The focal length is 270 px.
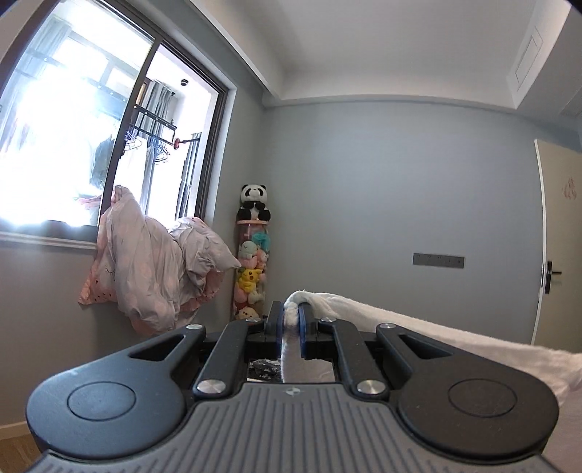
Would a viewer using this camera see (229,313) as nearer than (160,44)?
No

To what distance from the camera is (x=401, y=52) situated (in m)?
1.764

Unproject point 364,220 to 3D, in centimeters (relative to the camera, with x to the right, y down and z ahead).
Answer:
(57.3, -18.3, 211.3)

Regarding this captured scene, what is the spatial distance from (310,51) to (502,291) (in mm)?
2615

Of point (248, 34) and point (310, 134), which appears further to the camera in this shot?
point (310, 134)

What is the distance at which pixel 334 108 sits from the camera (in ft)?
7.508

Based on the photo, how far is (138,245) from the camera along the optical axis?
1.088 metres

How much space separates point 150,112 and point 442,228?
9.519ft

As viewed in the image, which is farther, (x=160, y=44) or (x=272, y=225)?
(x=272, y=225)

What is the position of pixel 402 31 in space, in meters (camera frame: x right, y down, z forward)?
(0.863, -1.664, 1.509)

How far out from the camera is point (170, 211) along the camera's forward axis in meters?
2.395

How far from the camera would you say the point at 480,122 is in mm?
1809

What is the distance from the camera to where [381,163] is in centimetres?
210.4

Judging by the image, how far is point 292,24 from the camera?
5.534 ft

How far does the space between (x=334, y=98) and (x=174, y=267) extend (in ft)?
6.541

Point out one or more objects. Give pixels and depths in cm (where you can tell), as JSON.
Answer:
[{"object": "pink quilt", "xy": [153, 262], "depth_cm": 115.7}, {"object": "white cloth", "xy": [418, 328]}, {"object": "panda", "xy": [254, 195], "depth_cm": 222.6}]

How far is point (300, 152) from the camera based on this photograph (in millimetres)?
2350

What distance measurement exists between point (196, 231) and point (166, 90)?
2070 millimetres
